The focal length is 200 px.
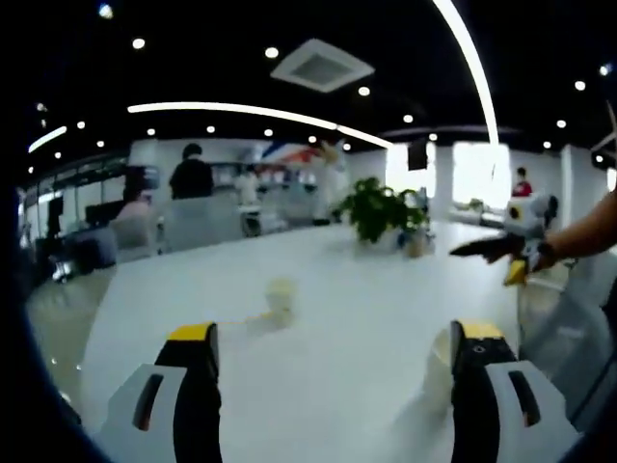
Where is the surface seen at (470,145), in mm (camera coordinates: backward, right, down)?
(-3885, 3583, -2310)

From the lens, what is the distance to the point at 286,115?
3413mm

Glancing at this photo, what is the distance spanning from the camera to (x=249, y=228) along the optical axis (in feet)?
8.931

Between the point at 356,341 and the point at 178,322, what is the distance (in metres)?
0.378

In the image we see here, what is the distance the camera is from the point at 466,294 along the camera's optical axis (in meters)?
0.462

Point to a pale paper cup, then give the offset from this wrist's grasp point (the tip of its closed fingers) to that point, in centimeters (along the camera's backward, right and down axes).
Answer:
[279, 299], offset (-23.4, -8.9, 6.4)

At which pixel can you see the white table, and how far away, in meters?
(347,385), 0.237 meters

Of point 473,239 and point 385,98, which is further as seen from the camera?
point 385,98

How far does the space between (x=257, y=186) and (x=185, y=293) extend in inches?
197.59

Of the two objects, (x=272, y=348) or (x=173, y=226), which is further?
(x=173, y=226)

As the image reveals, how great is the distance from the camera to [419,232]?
78.4 centimetres

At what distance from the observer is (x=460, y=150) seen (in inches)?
162.86

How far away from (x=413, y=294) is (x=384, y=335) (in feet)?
0.624

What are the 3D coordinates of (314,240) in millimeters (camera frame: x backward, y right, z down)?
(-1060, -72, 19)

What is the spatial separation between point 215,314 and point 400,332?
0.395m

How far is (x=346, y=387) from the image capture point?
0.766 ft

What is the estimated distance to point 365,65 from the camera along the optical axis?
164.9cm

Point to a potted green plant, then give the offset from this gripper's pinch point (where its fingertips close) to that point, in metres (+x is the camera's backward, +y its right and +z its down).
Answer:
[381, 206], offset (-0.616, 0.197, -0.161)

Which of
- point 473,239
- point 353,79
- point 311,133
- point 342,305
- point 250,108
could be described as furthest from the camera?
point 311,133

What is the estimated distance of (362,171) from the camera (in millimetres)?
6488
